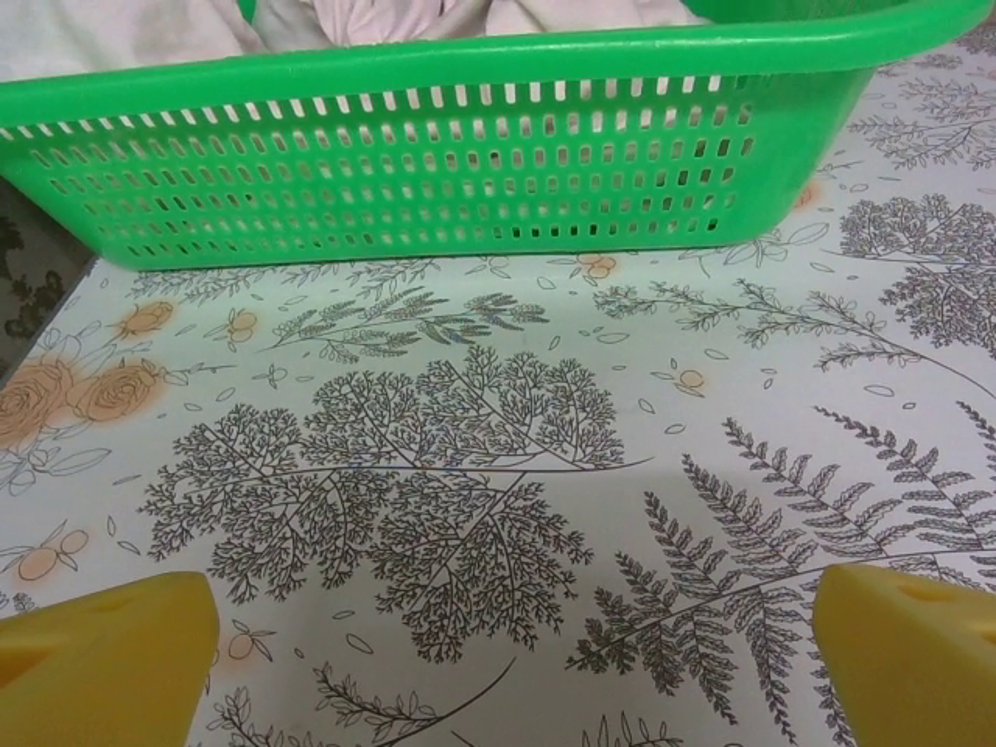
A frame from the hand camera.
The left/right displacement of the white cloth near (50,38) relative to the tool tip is 17.1 centimeters left.
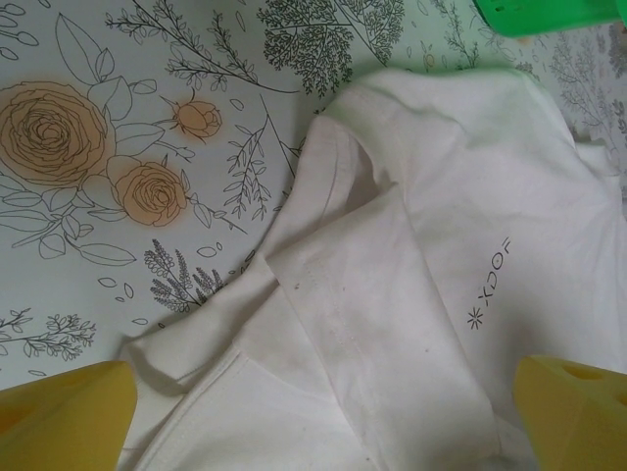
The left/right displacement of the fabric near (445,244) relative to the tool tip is 8.7 centimeters right.
